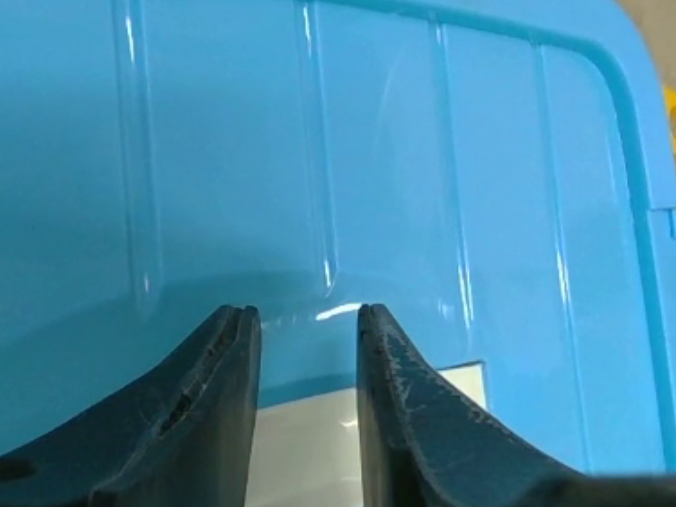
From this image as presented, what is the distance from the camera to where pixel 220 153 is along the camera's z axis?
0.148 meters

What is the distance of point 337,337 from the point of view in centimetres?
16.2

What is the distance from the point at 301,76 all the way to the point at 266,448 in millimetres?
75

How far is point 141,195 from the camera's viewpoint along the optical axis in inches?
5.42

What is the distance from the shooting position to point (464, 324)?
18.6cm

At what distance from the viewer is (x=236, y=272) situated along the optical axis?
149 mm

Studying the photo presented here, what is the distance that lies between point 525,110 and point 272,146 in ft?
0.275

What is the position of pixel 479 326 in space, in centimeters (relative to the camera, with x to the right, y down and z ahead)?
(3.4, 1.7, 18.9)

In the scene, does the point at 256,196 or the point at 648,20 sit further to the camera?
the point at 648,20

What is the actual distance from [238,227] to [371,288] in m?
0.035

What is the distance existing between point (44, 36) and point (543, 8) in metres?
0.138

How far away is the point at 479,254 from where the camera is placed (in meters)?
0.190

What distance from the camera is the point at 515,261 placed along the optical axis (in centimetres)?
19.8

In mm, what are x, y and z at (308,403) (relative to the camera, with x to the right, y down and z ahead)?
(-6, 29, 153)

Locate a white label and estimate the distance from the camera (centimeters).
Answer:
(290, 453), 14.9 centimeters

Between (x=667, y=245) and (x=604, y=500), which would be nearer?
(x=604, y=500)

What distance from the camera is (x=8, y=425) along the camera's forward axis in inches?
4.80

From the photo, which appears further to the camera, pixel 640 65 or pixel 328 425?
pixel 640 65
